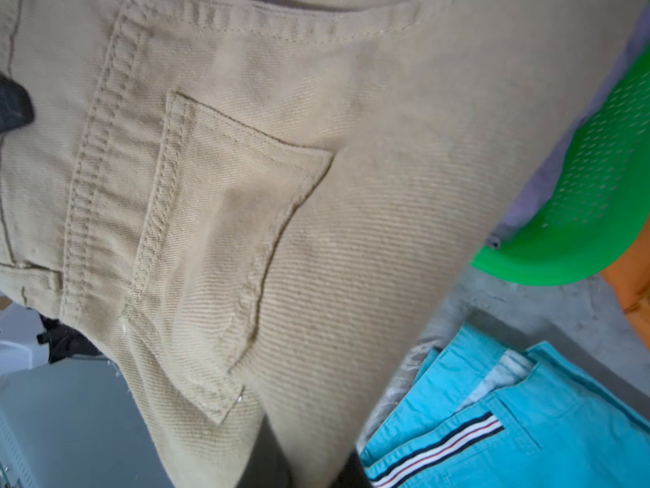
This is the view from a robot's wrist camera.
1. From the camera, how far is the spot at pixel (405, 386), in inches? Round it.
About 13 in from the camera.
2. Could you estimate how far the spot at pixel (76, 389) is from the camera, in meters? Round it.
Roughly 0.50 m.
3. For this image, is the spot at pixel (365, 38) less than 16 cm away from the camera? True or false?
True
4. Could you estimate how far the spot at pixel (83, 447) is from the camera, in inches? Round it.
The depth is 19 in.
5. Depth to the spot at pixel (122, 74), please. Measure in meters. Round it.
Depth: 0.12 m.
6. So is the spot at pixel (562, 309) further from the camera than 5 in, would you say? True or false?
True
